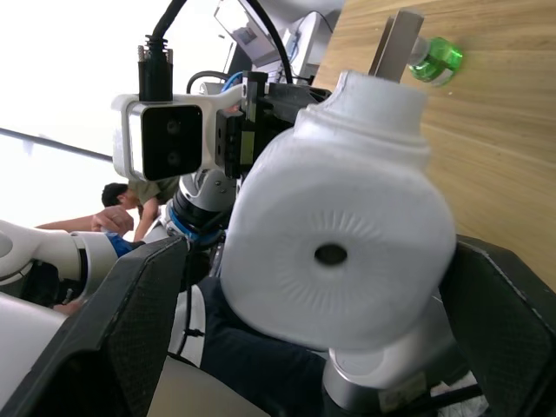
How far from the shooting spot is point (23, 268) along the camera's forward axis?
266 millimetres

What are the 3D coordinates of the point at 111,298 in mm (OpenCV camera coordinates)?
(-32, 17, 65)

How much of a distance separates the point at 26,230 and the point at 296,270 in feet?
0.946

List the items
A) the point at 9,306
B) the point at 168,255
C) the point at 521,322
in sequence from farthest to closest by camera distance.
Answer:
the point at 9,306 → the point at 168,255 → the point at 521,322

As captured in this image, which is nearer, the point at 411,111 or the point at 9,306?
the point at 411,111

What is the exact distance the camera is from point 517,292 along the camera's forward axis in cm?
6.4

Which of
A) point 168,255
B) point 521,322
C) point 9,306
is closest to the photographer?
point 521,322

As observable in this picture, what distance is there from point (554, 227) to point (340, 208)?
23.2 cm

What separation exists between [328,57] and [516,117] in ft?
1.451

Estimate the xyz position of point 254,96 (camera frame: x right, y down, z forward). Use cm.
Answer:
(-1.3, -5.8, 17.7)

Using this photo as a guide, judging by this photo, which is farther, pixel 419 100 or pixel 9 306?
pixel 9 306

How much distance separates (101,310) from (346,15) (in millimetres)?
691

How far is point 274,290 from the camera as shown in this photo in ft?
0.296

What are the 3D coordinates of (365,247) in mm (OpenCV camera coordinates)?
(21, 10, 82)

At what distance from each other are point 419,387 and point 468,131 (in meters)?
0.255

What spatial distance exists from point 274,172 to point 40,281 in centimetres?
28.8

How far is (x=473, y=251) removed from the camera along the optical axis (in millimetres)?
79

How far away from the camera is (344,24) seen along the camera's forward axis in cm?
61.6

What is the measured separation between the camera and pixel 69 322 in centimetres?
6.1

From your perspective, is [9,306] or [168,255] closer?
[168,255]

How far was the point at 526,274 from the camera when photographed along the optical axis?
6.9 cm

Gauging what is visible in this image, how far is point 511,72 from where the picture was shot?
284 mm

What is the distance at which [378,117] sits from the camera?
0.078 m
